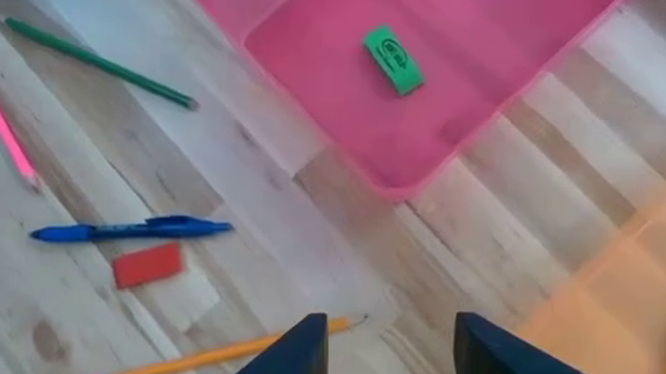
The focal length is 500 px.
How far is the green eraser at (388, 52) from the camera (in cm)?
34.9
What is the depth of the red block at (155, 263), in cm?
34.1
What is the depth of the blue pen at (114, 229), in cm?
35.4
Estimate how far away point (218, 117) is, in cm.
34.8
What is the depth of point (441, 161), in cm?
33.1
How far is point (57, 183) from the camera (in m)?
0.349
